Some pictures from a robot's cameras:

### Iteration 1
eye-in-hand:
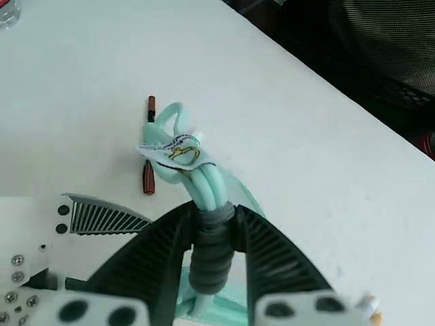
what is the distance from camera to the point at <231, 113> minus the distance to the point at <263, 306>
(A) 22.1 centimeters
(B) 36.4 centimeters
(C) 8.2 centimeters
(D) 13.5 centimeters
(B)
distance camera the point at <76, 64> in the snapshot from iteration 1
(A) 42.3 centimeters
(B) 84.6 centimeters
(A)

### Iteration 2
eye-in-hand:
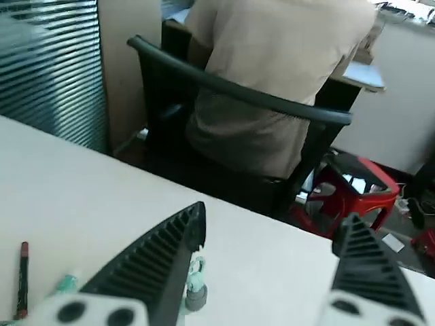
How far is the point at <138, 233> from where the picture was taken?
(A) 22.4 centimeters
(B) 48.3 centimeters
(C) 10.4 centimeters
(B)
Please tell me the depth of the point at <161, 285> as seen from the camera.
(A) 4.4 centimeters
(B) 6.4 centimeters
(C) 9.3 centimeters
(C)
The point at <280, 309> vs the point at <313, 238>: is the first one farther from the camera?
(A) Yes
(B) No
(B)

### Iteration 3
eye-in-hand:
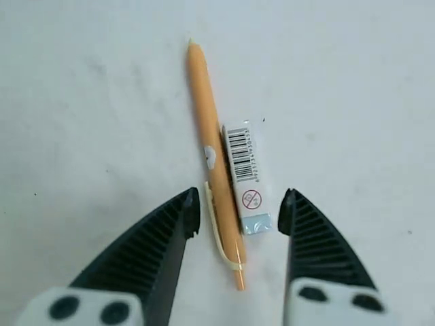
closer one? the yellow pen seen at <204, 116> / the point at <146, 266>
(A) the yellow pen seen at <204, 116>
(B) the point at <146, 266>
(B)
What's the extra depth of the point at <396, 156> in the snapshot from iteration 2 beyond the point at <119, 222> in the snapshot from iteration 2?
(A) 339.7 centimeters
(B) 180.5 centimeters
(B)
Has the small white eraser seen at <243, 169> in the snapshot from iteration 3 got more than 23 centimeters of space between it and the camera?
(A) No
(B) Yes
(A)
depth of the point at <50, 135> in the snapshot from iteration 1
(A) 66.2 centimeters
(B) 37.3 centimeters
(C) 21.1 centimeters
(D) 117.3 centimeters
(B)
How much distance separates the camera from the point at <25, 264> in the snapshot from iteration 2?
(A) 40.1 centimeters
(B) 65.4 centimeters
(A)
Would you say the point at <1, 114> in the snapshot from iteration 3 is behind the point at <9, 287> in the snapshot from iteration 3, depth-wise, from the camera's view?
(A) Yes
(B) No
(A)
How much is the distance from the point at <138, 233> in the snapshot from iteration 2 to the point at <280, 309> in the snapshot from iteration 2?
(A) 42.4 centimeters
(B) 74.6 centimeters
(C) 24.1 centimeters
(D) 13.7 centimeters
(C)
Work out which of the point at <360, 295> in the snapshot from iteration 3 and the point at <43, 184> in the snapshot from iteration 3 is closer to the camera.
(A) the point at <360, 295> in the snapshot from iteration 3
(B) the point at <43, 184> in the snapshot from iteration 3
(A)
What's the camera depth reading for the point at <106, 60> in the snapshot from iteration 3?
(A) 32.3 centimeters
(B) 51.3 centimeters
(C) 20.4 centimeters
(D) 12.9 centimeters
(C)
